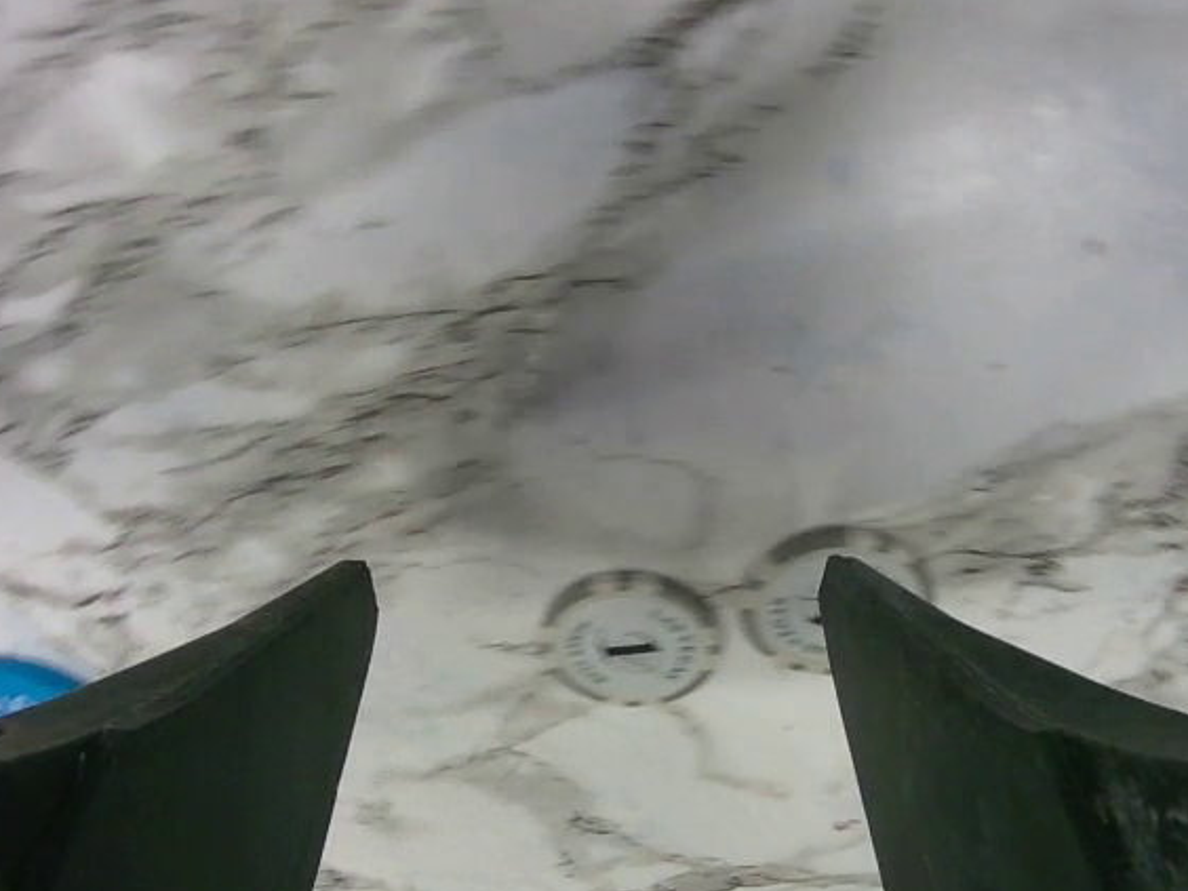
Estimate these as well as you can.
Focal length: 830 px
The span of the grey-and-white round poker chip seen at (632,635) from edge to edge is 3.8 cm.
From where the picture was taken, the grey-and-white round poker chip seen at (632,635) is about 18.5 cm away.
